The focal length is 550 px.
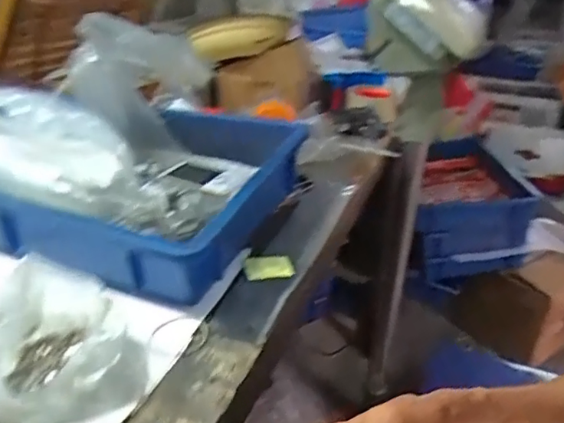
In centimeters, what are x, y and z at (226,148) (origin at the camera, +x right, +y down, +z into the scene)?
(-7.4, -8.4, 72.3)

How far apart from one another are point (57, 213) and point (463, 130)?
2.310 metres

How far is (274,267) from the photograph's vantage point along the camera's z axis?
53.6cm

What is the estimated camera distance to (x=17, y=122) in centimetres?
56.6

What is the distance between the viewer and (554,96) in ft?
8.520

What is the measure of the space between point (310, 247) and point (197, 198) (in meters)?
0.140

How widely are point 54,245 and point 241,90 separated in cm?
59.1

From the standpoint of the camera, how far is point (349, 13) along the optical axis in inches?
68.41

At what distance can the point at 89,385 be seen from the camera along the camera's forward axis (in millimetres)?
366

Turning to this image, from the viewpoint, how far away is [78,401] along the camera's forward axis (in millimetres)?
358

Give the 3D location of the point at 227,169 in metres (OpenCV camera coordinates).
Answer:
(-0.068, -0.052, 0.680)

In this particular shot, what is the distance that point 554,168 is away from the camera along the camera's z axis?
7.943ft

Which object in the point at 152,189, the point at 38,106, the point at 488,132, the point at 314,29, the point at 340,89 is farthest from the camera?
the point at 488,132

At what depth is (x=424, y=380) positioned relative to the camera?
1332 millimetres

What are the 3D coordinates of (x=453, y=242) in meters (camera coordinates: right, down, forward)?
(0.428, 0.077, 1.361)

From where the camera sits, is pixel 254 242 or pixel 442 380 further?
pixel 442 380

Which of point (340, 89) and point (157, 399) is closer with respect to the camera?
point (157, 399)

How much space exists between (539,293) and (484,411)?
121.1 centimetres

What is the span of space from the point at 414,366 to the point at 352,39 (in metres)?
1.012

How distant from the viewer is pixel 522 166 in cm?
242.4

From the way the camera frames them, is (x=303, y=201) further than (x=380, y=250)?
No

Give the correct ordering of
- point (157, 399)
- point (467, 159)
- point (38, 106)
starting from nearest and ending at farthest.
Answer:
point (157, 399), point (38, 106), point (467, 159)

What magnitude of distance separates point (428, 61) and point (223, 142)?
0.327m
